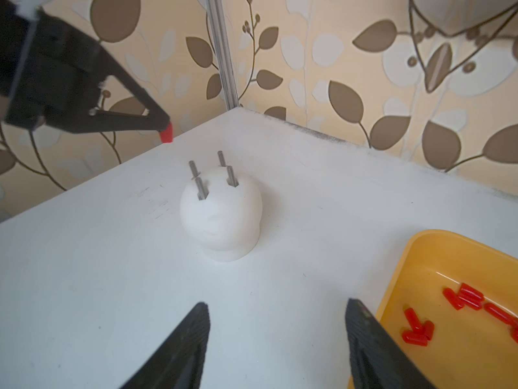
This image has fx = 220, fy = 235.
Relative to my fingers, the yellow tray at <473, 355> is on my right.
The fingertips would draw even with the yellow tray at <473, 355> after a forward move of 0.071 m.
From the wrist cam's viewpoint, getting the tool on the yellow tray at <473, 355> means going down.
